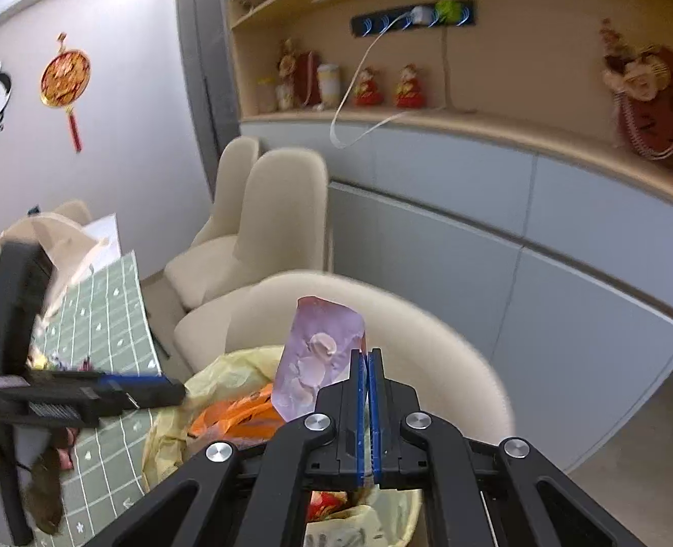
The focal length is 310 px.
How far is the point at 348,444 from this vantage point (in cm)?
7.4

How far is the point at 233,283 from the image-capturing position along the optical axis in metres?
1.114

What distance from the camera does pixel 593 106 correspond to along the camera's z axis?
0.482m

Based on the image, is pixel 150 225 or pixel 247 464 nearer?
pixel 247 464

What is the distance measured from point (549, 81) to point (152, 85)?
7.124 ft

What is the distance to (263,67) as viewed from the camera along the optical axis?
3.936 feet

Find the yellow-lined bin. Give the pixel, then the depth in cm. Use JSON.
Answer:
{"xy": [199, 398], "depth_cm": 27.8}

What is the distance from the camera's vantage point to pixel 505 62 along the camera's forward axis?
606mm

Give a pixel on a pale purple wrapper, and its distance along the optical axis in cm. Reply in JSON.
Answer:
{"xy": [318, 357], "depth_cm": 15.3}

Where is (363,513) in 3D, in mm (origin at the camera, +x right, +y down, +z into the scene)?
(15, 170, 175)

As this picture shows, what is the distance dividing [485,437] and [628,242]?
455 millimetres

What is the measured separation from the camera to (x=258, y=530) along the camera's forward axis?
1.72 inches

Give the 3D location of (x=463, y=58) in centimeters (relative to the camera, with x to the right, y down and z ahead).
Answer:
(34.5, -62.1, 69.0)

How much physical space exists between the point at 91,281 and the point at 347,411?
85.1 cm

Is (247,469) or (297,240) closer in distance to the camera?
(247,469)

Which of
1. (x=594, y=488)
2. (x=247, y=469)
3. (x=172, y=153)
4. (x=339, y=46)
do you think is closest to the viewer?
(x=247, y=469)

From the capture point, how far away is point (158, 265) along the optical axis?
2119mm

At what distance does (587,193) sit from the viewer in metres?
0.399

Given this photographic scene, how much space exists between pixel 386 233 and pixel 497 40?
0.649 m
